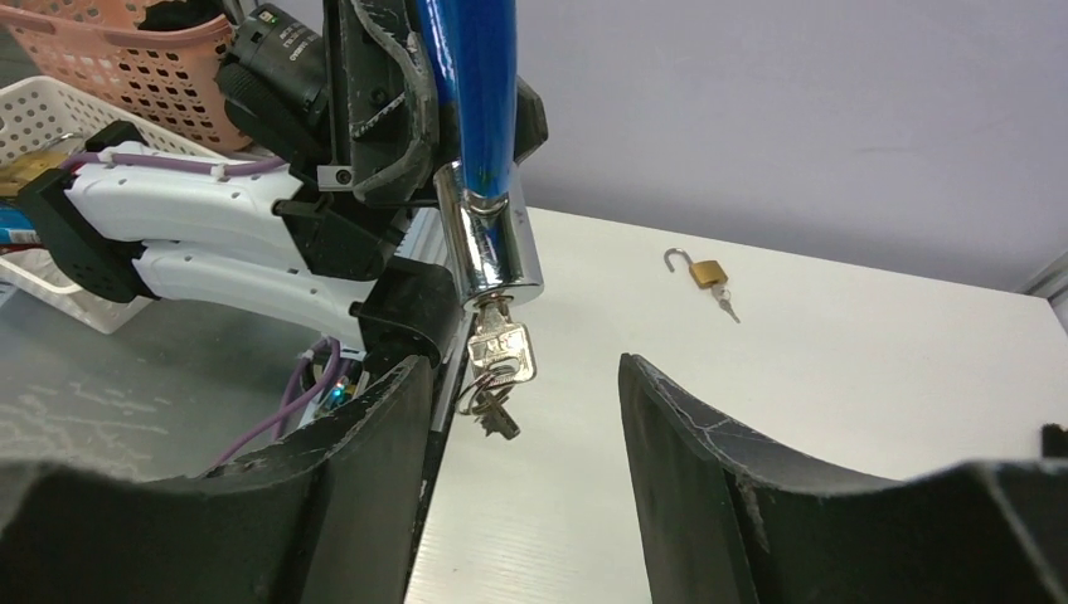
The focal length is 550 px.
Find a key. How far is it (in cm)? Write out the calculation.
Pixel: (499, 345)
Endpoints: (468, 350), (527, 336)
Size in the image = sqrt((527 - 468)^2 + (350 - 336)^2) = 61 px
Physical size: about 1.7 cm
Distance from the camera = focal length * physical size / size in the image = 550 * 1.7 / 61 = 15.3 cm
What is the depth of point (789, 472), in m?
0.07
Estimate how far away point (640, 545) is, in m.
0.46
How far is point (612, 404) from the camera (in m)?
0.54
